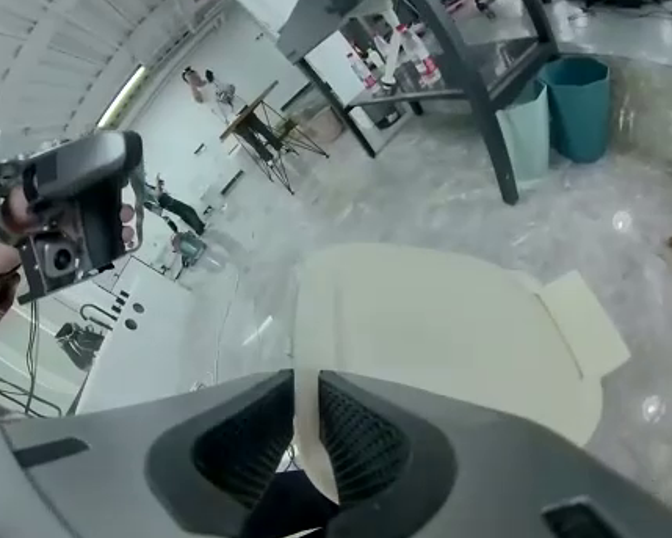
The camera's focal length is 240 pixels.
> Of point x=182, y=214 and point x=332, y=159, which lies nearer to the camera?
point x=332, y=159
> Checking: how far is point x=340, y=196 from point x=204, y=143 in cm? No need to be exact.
428 centimeters
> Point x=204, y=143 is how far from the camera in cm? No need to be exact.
400 centimeters
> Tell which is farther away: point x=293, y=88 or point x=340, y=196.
point x=293, y=88
